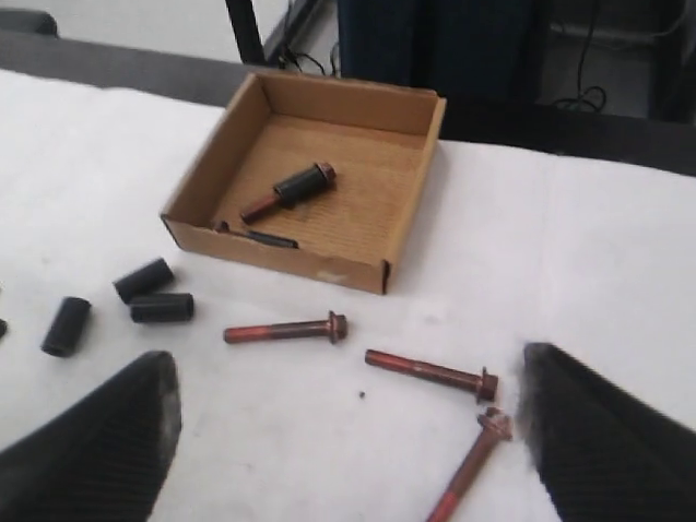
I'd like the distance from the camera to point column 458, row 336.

0.319m

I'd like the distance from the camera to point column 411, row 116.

0.403m

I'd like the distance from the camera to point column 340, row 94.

0.408m

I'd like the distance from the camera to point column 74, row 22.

1.855m

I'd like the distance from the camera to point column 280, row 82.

0.417m

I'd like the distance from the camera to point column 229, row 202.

0.390m

